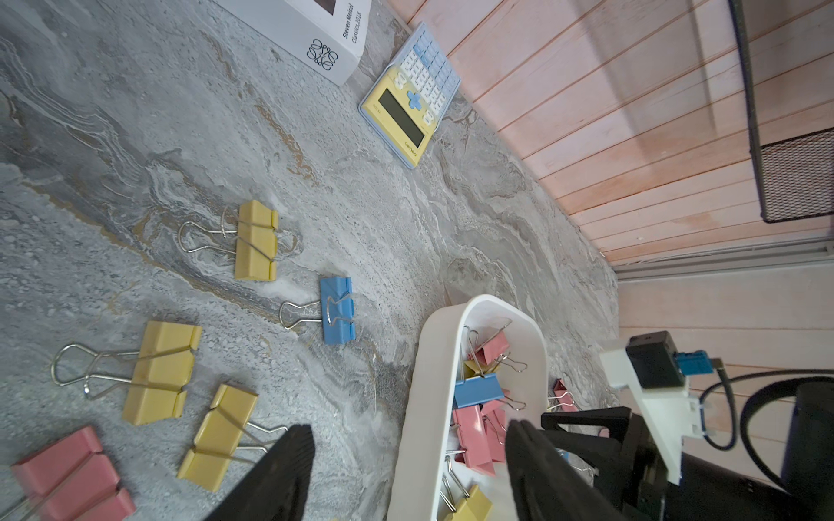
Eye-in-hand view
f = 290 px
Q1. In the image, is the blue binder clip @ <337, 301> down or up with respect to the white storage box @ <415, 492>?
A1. up

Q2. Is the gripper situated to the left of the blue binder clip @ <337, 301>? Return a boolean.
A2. false

